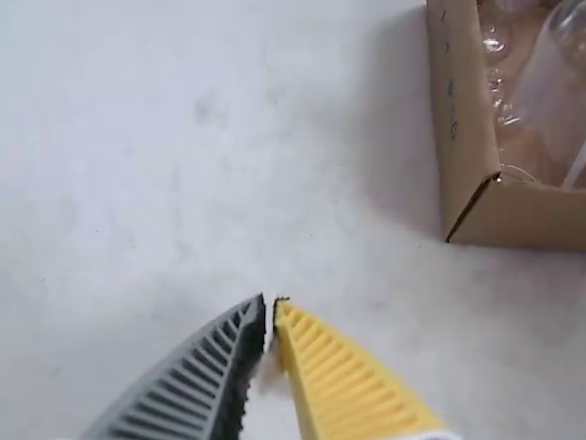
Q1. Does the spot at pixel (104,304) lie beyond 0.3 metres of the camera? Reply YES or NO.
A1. NO

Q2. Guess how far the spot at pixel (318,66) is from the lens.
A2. approximately 0.226 metres

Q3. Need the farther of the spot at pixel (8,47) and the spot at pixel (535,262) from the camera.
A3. the spot at pixel (8,47)

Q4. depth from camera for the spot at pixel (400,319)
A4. approximately 0.169 metres

